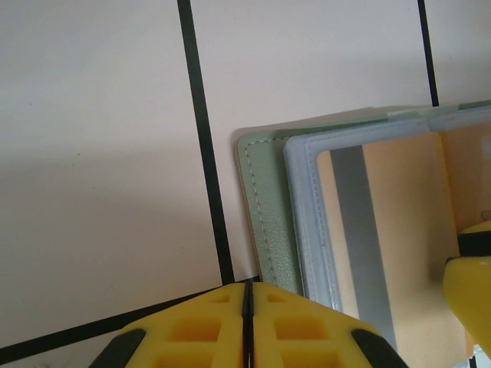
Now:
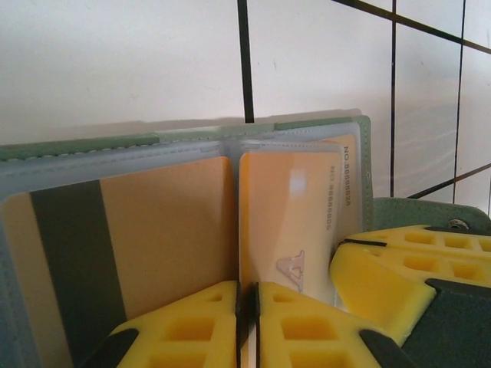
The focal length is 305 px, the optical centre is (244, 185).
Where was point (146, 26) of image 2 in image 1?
[363, 41]
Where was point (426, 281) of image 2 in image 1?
out of view
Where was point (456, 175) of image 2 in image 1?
out of view
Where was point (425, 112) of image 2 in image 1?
out of view
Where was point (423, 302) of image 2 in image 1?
out of view
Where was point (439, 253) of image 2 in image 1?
out of view
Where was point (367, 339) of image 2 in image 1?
on the gripper
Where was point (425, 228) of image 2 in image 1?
out of view
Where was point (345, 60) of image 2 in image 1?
out of view
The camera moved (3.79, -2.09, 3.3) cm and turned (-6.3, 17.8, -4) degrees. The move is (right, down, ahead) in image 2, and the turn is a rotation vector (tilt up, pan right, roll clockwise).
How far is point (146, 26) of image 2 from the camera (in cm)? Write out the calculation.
Match in image 1: (363, 41)
Lens distortion: small
Corrected for the turn = (363, 41) rotated by (6.3, -17.8, 4) degrees = (277, 16)
Disparity in x = 277 - 146 = 131 px
Pixels from centre = 277 - 244 = 33 px
Depth = (focal length · move right - pixels from centre · move ahead) / disparity = (305 · 3.79 - 33 · 3.3) / 131 = (1155.95 - 108.9) / 131 = 1047.05 / 131 = 8.0 cm
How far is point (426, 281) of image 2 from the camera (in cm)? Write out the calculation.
Match in image 1: out of view, so can't triangulate
Depth ≈ 8.9 cm
